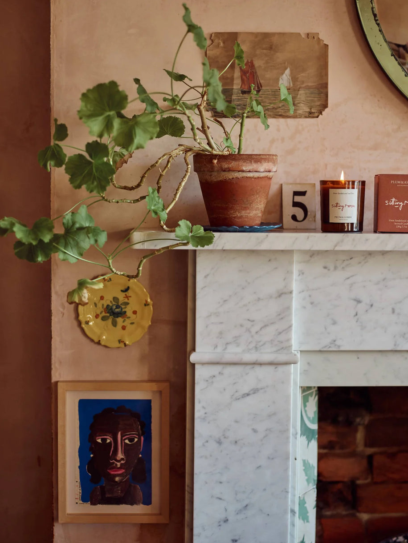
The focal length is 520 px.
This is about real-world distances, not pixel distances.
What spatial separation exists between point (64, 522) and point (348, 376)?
719 millimetres

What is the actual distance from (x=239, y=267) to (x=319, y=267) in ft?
0.56

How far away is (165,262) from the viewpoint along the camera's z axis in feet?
3.88

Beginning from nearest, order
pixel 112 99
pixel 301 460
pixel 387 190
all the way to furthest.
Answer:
pixel 112 99
pixel 387 190
pixel 301 460

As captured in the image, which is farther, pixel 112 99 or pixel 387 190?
pixel 387 190

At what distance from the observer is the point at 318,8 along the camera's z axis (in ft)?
3.79

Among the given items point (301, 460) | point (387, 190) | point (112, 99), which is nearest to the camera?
point (112, 99)

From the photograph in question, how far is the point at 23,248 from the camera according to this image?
0.92 m

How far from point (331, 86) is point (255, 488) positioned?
904 mm

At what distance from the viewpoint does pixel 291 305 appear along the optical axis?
1099 mm

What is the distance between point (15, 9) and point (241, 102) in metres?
0.64

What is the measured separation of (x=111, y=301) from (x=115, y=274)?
0.21 ft

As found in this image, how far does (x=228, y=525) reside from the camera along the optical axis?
112cm

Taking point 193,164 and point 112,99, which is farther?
point 193,164

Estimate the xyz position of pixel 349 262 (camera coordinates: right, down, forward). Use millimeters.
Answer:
(309, -20, 1107)

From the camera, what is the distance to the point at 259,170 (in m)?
1.02

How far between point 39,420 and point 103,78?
0.87 meters

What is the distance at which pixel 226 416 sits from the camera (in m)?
1.12

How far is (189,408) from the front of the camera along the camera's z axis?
114 cm

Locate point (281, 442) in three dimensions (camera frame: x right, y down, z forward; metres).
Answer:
(0.17, 0.37, 1.12)

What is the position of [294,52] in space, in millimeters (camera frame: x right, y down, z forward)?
(203, -493, 1158)

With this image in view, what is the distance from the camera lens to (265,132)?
1167 mm
